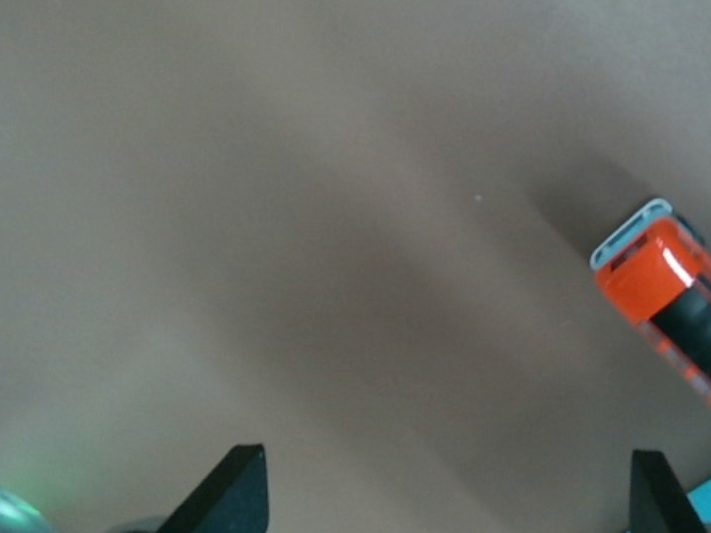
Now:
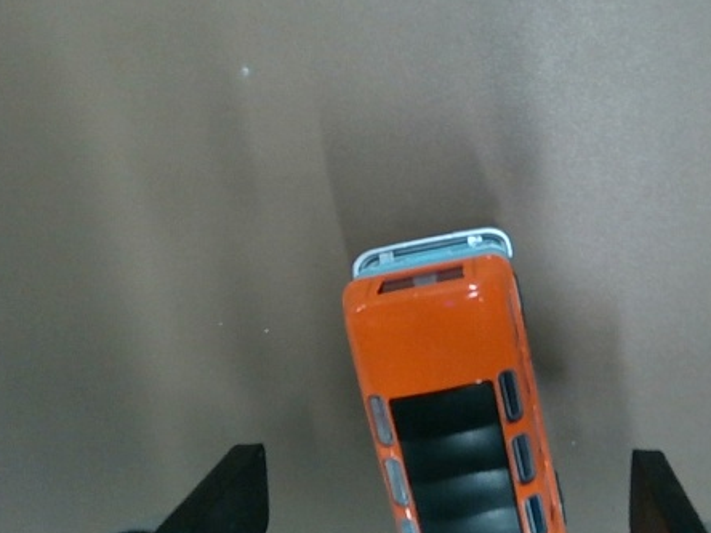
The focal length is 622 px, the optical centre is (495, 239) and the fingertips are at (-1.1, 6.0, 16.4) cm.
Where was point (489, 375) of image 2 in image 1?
[691, 280]
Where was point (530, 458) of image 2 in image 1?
out of view
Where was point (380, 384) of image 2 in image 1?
[638, 315]
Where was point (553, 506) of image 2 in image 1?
out of view
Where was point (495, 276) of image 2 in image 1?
[666, 230]
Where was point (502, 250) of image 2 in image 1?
[664, 211]
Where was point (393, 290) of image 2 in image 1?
[618, 265]
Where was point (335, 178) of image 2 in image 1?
[553, 222]
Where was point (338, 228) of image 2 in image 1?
[571, 247]
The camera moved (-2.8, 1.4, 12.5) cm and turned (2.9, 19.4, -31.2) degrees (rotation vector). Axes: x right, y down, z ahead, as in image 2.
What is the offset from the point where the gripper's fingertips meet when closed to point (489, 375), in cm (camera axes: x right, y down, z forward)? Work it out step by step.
Match in image 1: (691, 280)
Lens distortion: small
With the camera's turn undone = (691, 280) rotated by (-2.9, -19.4, 31.2) degrees = (429, 346)
Parallax in x = 429 - 489 = -60 px
Pixels from centre = 429 - 495 = -66 px
Depth = (focal length × move right - pixels from centre × move ahead) / parallax = (622 × (-2.8) - (-66) × 12.5) / (-60) = (-1741.6 - (-825)) / (-60) = -916.6 / (-60) = 15.3 cm
Right of the camera = (x - centre x) × depth / focal length = (489 - 495) × 15.3 / 622 = -0.1 cm
Down from the camera = (y - centre y) × depth / focal length = (375 - 239) × 15.3 / 622 = 3.3 cm
Offset = (right, down, depth) - fingertips = (-0.1, 3.3, 15.3) - (-1.1, 6.0, 16.4) = (1.0, -2.7, -1.1) cm
Between the fingers? no
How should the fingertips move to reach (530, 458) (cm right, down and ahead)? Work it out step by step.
Match in image 1: out of view, so can't triangulate
Depth ≈ 16.4 cm
Right of the camera = (x - centre x) × depth / focal length = (530 - 495) × 16.4 / 622 = 0.9 cm
Down from the camera = (y - centre y) × depth / focal length = (458 - 239) × 16.4 / 622 = 5.8 cm
Offset = (right, down, depth) - fingertips = (0.9, 5.8, 16.4) - (-1.1, 6.0, 16.4) = (2.0, -0.2, 0.0) cm
Between the fingers? maybe
